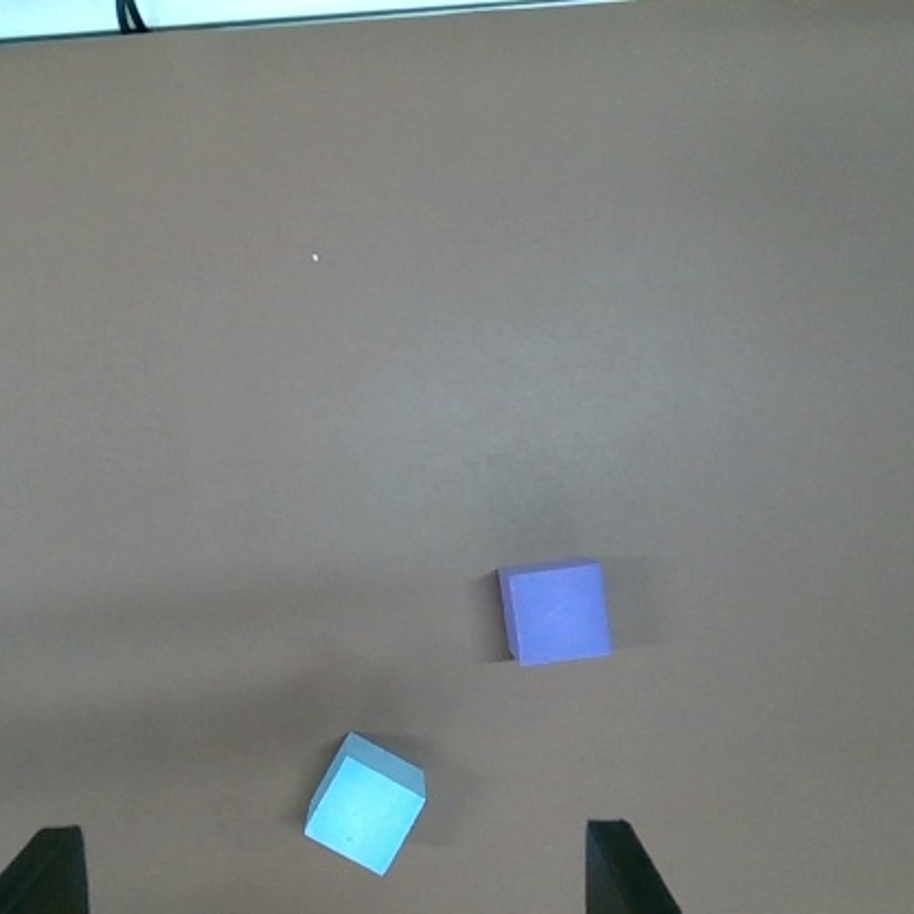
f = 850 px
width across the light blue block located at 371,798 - 66 mm
